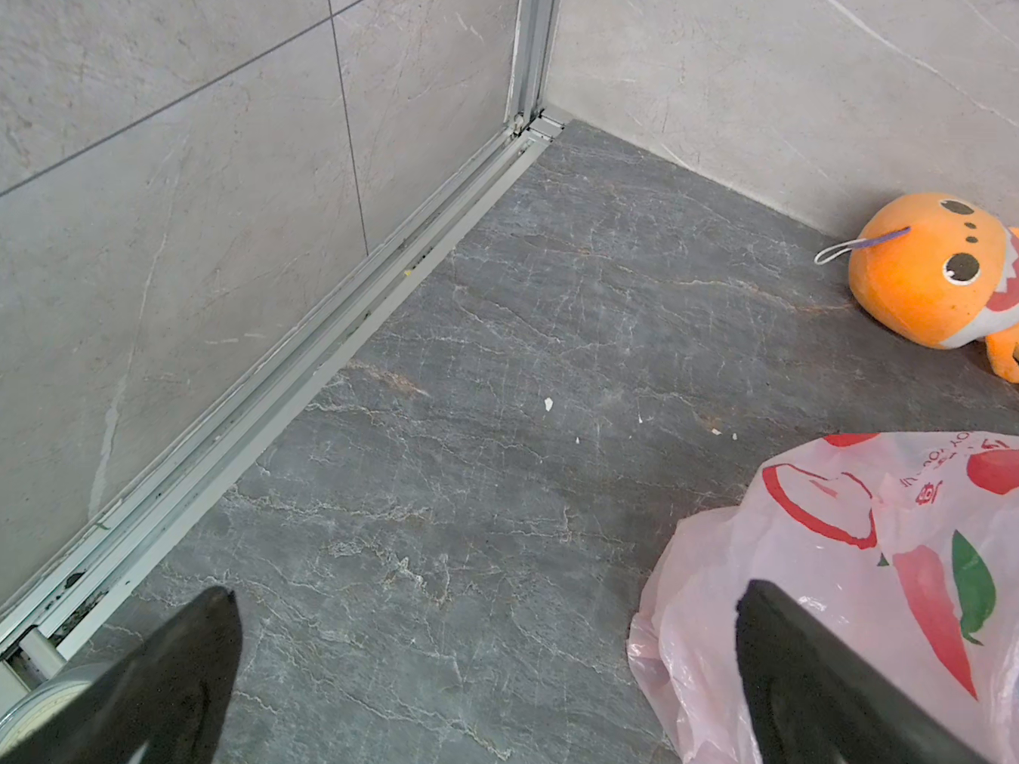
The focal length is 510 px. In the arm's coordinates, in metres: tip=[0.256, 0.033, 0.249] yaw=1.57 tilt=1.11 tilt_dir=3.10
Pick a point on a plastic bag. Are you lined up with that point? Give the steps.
Plastic bag: at (945, 545)
Where the gripper would land if lowered vertically: (449, 704)
Gap right in the picture ≈ 0.198 m
Gap up in the picture ≈ 0.044 m
Picture right, in the arm's axes = (cos(yaw), sin(yaw)) = (cos(1.57), sin(1.57)) = (0.001, 1.000)
Picture up, in the arm's axes = (-sin(yaw), cos(yaw)) = (-1.000, 0.001)
Move = gap right · picture right + gap up · picture up = 0.198 · (0.001, 1.000) + 0.044 · (-1.000, 0.001) = (-0.044, 0.198) m
Goal = tip + move = (0.256, 0.033) + (-0.044, 0.198) = (0.212, 0.231) m
Distance to move = √((-0.044)² + 0.198²) = 0.203 m
Lined up (within 0.02 m)? 0.203 ≥ 0.02, so no
